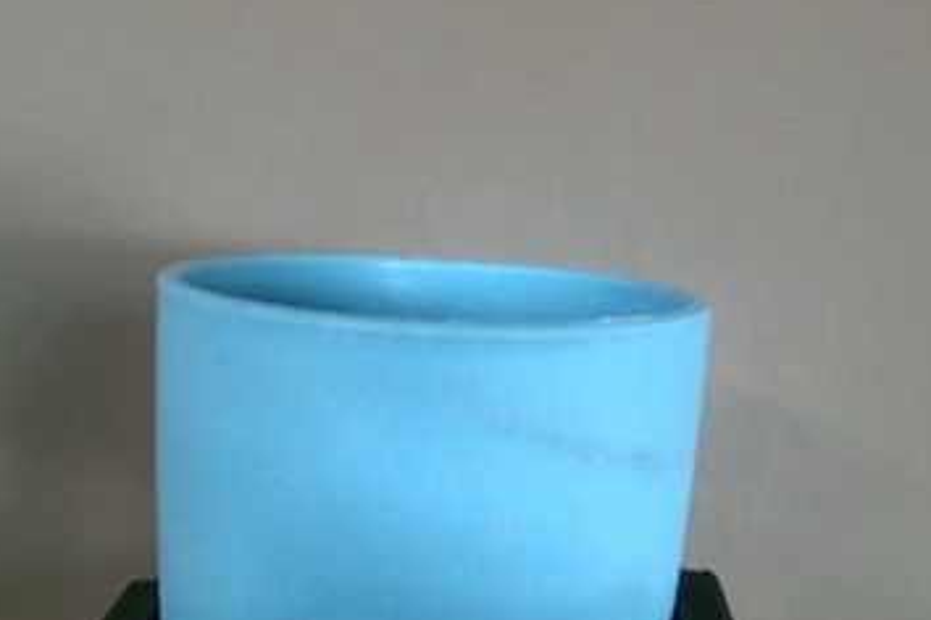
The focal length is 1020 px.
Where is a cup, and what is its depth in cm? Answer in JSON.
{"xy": [427, 461], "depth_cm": 10.6}
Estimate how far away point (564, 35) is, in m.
0.254
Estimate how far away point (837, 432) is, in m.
0.255
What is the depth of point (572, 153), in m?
0.251
